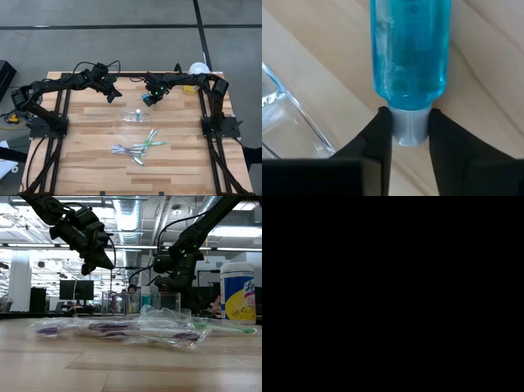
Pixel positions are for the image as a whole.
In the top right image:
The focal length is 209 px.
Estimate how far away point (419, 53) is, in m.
0.089
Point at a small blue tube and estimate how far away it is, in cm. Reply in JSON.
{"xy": [409, 36], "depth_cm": 8.7}
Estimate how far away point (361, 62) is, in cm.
12.2
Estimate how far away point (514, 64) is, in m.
0.100
